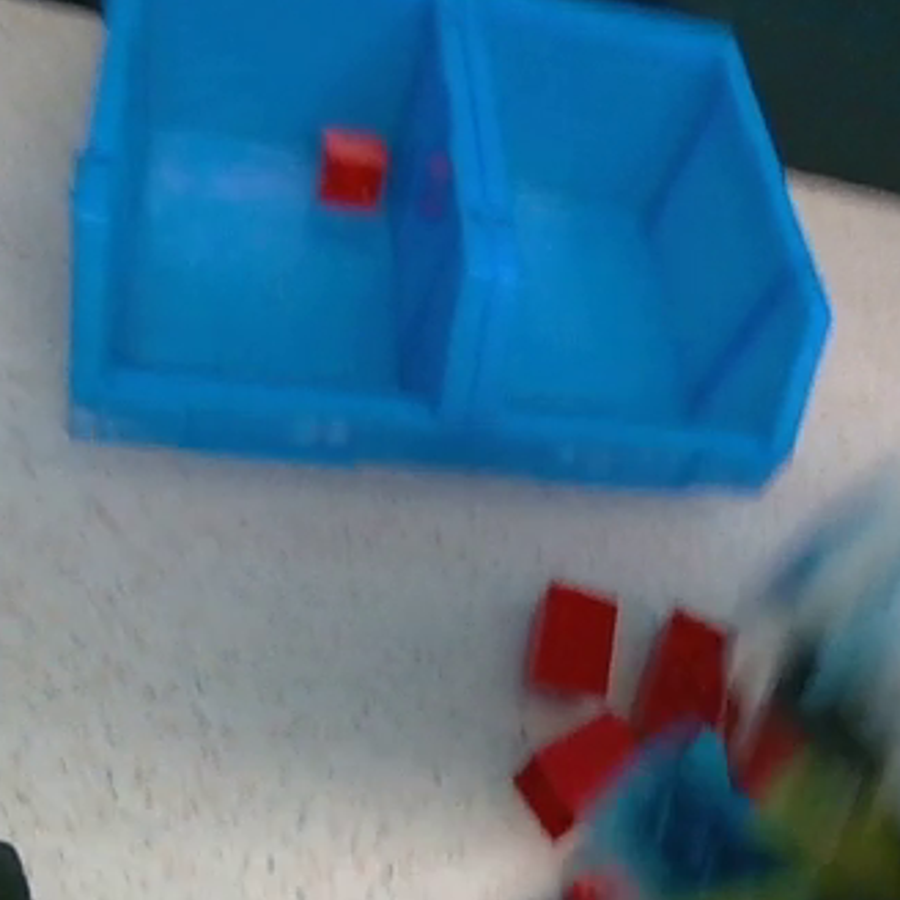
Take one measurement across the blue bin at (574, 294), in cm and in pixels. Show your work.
Real size ≈ 30.4 cm
Edge pixels: (80, 165), (803, 241)
Size in the image = √((803 - 80)² + (241 - 165)²) = 727 px
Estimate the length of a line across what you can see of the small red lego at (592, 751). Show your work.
Real size ≈ 4.9 cm
Edge pixels: (534, 810), (625, 719)
Size in the image = √((625 - 534)² + (810 - 719)²) = 129 px
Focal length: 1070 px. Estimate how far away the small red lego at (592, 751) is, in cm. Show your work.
Depth = focal length · real size / size in the image = 1070 · 4.9 / 129 = 40.6 cm
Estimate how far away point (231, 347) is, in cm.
49.1
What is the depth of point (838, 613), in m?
0.16
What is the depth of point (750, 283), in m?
0.51
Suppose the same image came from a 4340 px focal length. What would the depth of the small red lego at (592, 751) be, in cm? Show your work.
Depth = focal length · real size / size in the image = 4340 · 4.9 / 129 = 164.9 cm
